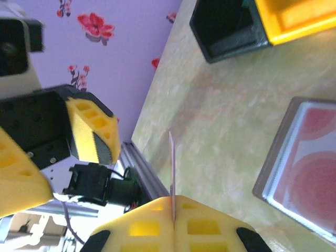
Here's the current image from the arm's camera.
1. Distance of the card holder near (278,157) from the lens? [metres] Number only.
0.187
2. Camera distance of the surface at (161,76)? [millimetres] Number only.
610
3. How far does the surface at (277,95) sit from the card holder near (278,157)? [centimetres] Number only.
7.3
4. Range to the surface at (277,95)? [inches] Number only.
8.7
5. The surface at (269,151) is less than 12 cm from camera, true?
nope
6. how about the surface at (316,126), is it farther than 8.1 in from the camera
nope
